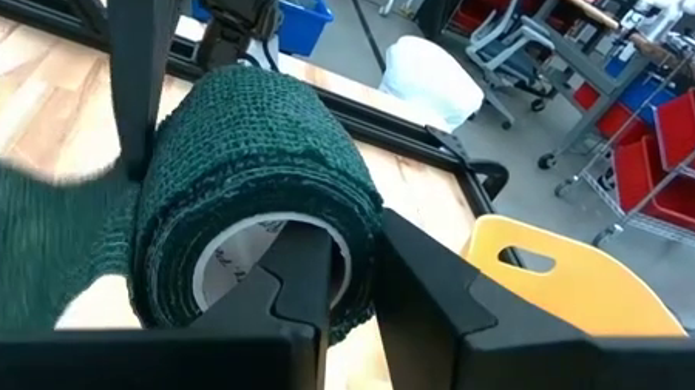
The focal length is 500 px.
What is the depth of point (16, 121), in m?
0.428
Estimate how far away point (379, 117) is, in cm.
70.5
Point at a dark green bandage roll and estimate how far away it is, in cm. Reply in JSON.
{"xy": [255, 150], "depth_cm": 8.8}
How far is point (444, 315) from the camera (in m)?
0.063
